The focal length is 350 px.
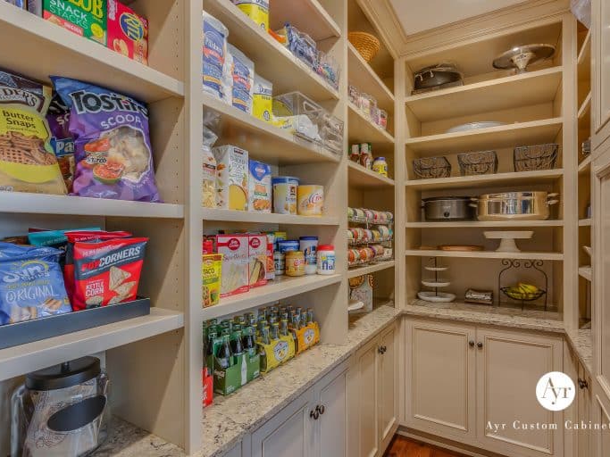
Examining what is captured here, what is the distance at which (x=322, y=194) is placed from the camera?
1.64m

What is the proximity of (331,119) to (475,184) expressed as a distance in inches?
54.3

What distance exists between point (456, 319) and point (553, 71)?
1558mm

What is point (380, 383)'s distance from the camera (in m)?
2.06

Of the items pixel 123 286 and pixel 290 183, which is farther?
pixel 290 183

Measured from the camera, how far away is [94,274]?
2.44ft

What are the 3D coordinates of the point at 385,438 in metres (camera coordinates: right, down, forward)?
(0.50, 1.31, 2.15)

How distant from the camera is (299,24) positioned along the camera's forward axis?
5.27ft

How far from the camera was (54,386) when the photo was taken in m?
0.78

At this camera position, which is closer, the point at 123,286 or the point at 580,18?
the point at 123,286

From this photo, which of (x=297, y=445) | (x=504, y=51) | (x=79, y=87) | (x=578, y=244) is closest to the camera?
(x=79, y=87)

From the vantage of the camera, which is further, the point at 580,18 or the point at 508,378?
the point at 508,378

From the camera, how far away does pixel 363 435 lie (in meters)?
1.83

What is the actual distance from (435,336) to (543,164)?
50.1 inches

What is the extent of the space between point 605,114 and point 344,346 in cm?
130

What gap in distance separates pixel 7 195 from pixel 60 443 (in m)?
0.56

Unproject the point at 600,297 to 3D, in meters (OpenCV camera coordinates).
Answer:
(1.00, 0.23, 1.16)

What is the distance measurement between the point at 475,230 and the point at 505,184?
1.27ft

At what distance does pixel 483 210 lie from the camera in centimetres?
221

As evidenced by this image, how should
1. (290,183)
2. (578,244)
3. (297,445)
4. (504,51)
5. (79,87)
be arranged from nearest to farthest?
(79,87)
(297,445)
(290,183)
(578,244)
(504,51)

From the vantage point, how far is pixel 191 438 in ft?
2.79

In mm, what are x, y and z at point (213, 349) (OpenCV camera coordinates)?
(-302, 397, 1140)

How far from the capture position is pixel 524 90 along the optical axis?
221cm
